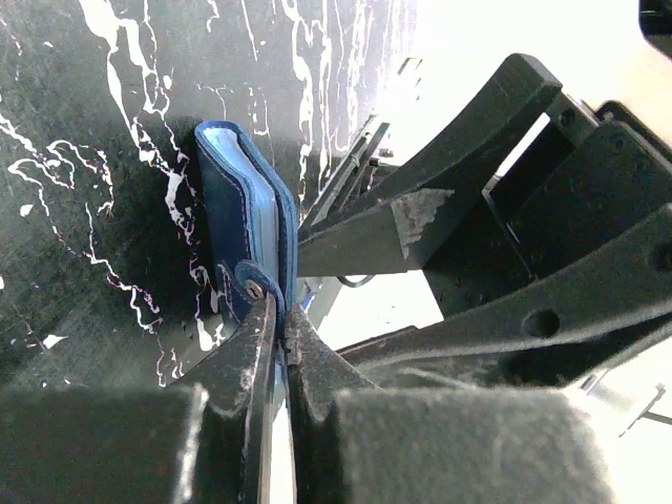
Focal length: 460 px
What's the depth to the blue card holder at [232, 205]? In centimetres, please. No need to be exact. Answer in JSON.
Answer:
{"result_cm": 16}
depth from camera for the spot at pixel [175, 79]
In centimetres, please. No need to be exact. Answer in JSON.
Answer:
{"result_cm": 17}
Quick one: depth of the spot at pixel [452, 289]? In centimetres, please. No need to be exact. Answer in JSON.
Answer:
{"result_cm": 20}
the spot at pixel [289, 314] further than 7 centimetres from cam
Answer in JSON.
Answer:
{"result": true}
